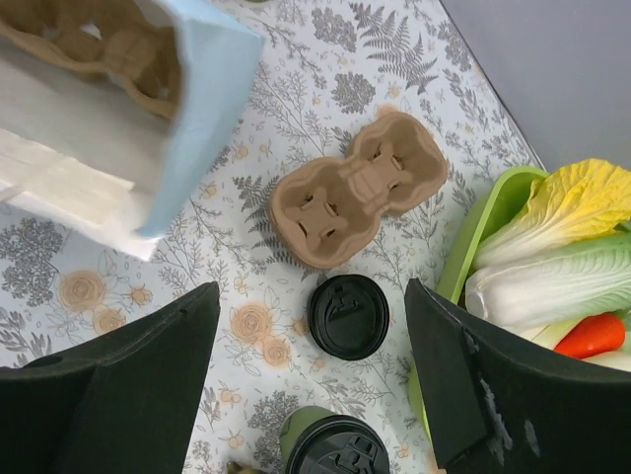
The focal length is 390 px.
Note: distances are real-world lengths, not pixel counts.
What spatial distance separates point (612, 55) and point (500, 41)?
0.149 metres

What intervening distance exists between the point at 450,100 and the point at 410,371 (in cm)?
37.3

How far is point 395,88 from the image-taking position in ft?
1.717

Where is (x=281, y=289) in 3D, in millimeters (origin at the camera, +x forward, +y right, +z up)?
(437, -39, -54)

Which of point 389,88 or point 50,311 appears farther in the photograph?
point 389,88

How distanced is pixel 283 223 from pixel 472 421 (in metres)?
0.309

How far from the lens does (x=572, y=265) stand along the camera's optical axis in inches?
14.69

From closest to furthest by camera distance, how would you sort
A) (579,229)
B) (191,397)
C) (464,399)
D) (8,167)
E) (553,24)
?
1. (464,399)
2. (191,397)
3. (8,167)
4. (579,229)
5. (553,24)

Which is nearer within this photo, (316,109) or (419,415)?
(419,415)

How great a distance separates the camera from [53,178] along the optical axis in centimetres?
21.4

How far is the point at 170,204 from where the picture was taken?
8.37 inches

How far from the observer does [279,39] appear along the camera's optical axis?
48.6cm

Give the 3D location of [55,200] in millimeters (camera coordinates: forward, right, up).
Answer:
(201, -136, 21)

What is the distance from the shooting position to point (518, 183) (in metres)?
0.473

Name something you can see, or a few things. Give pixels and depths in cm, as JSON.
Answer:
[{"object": "loose black lid", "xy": [347, 316], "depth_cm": 42.9}]

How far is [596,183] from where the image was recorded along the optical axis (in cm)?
43.0

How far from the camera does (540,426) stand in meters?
0.061

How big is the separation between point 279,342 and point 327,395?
82mm
